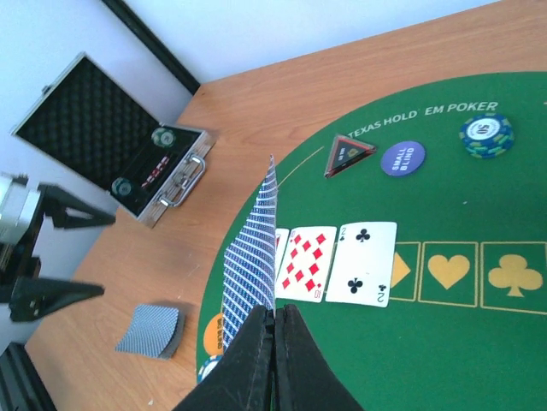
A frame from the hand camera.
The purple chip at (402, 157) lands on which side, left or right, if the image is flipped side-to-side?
left
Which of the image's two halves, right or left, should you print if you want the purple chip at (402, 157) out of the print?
left
